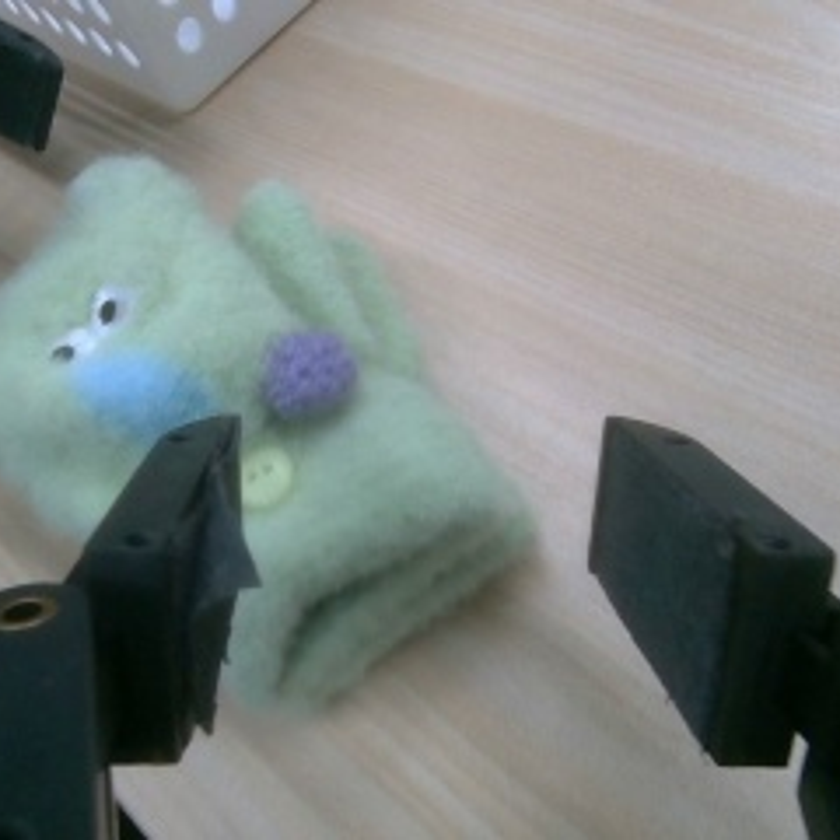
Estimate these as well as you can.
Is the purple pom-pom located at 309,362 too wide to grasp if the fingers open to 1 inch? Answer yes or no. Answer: no
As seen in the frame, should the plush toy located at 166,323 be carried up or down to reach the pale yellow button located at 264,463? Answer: down
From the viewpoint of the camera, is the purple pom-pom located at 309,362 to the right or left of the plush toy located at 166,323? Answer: right
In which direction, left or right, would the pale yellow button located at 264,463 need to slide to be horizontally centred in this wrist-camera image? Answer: right
